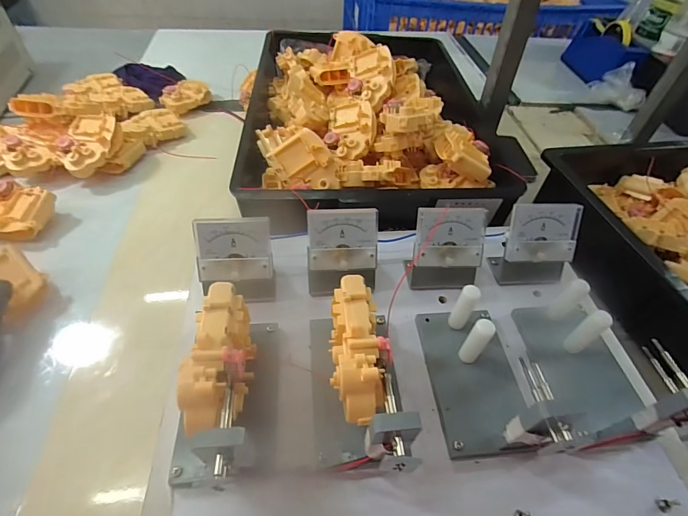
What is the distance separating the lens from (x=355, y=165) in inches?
17.87

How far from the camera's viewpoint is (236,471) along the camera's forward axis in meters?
0.229

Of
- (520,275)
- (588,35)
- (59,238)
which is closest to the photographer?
(520,275)

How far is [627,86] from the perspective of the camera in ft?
2.556

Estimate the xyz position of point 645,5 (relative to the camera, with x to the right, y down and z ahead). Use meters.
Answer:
(0.715, -0.599, 0.866)

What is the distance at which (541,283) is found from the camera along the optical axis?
37.9 cm

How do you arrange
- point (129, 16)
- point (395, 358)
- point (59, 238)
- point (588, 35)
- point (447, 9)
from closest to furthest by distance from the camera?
point (395, 358)
point (59, 238)
point (588, 35)
point (447, 9)
point (129, 16)

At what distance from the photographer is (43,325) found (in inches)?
15.47

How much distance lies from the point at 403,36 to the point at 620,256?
0.601 meters

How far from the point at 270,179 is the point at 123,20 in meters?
2.265

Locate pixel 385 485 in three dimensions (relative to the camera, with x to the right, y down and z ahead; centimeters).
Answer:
(2.9, 15.9, 25.6)

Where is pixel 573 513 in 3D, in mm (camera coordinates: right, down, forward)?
(159, 177, 253)

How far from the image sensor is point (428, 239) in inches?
13.55

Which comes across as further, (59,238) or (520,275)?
(59,238)

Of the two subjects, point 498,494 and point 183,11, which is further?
point 183,11

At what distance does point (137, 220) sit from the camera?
0.504m

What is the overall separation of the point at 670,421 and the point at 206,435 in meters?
0.298

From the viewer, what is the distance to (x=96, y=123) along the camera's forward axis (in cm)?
53.5

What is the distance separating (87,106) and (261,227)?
447 millimetres

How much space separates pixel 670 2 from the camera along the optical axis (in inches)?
31.74

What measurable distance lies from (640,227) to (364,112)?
1.225 feet

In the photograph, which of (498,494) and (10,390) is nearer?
(498,494)

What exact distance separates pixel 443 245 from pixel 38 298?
1.434ft
